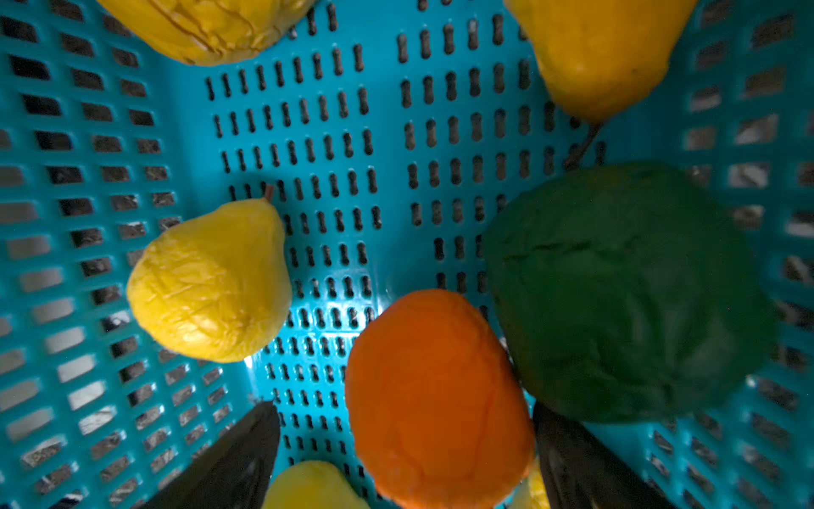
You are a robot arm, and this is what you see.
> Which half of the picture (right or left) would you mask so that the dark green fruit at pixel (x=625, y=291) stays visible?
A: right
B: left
B: left
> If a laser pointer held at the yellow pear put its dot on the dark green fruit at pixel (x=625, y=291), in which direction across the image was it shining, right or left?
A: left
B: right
B: right
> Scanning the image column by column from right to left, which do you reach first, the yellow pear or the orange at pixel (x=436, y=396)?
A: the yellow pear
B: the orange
B: the orange
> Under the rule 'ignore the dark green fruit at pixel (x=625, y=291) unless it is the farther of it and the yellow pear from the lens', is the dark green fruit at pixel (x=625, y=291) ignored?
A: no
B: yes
B: yes
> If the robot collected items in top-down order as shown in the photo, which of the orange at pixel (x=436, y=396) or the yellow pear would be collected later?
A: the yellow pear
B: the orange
B: the orange
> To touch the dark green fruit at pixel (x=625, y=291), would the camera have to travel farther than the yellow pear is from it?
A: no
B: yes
A: no
